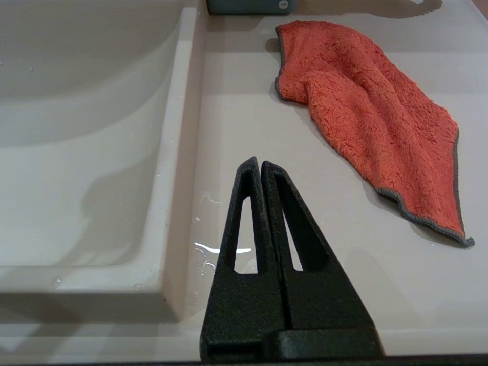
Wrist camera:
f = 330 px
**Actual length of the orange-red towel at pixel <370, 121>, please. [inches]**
The actual length of the orange-red towel at pixel <370, 121> is close to 9.8 inches.

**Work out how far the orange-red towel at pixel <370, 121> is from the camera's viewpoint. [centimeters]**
The orange-red towel at pixel <370, 121> appears at a camera distance of 30.1 centimeters.

